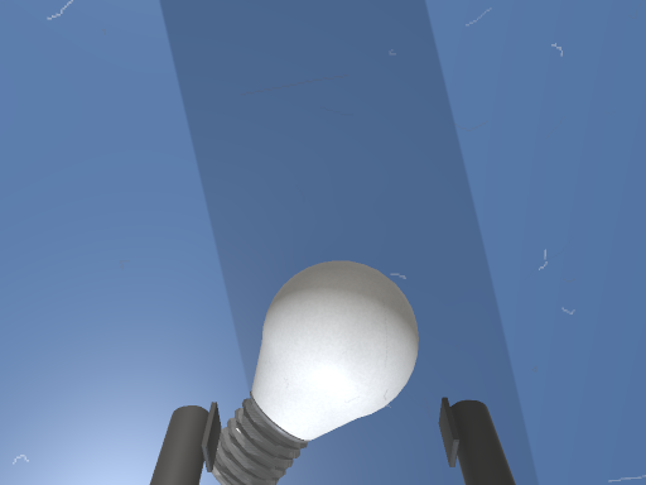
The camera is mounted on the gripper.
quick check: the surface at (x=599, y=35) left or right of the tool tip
right
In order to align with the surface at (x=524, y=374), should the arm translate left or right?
right
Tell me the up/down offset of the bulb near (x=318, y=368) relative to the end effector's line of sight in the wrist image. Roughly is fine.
up by 1 centimetre
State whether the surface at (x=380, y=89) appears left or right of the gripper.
right
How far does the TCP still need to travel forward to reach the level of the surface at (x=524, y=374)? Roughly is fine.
5 centimetres
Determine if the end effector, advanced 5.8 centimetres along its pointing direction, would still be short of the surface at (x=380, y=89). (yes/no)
yes
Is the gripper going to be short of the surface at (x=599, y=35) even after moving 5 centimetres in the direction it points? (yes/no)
yes
